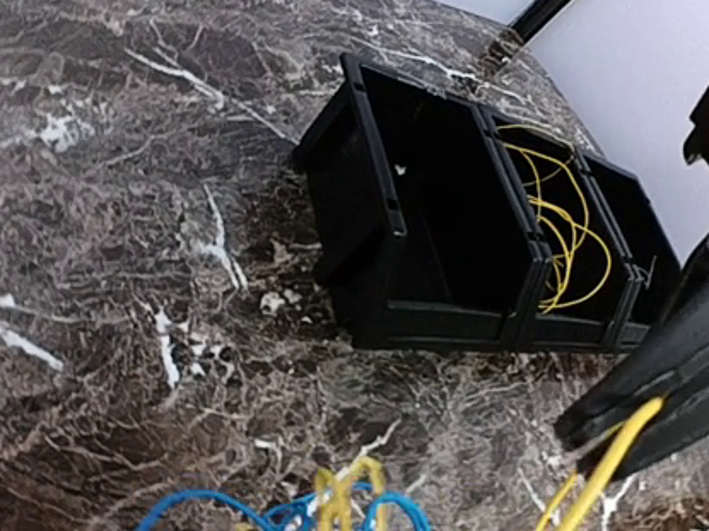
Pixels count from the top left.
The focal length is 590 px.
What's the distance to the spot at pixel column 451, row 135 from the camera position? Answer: 42.3 centimetres
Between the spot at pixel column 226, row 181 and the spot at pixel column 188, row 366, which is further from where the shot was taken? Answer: The spot at pixel column 226, row 181
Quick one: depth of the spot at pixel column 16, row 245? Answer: 25.6 centimetres
